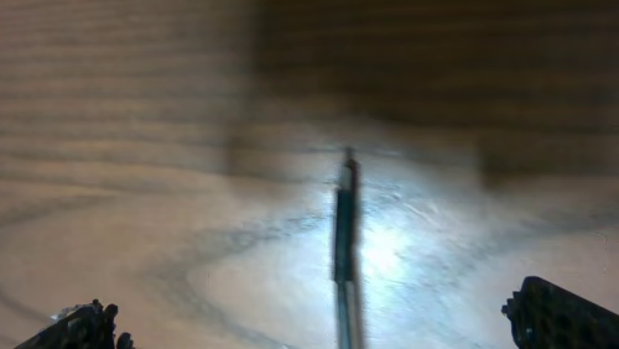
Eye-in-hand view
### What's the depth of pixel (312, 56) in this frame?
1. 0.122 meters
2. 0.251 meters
1

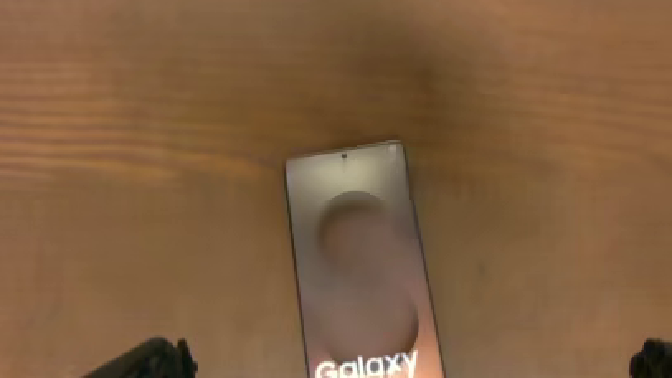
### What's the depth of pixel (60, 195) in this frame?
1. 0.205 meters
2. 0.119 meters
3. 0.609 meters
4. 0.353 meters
4

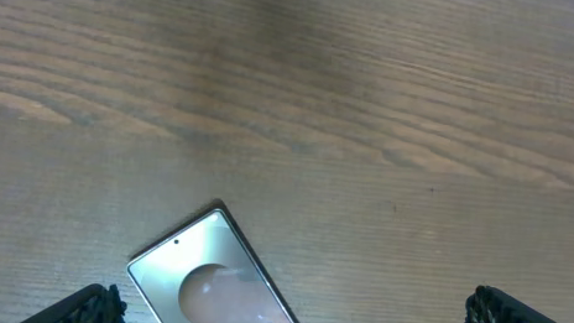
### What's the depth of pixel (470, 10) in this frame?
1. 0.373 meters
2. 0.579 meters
1

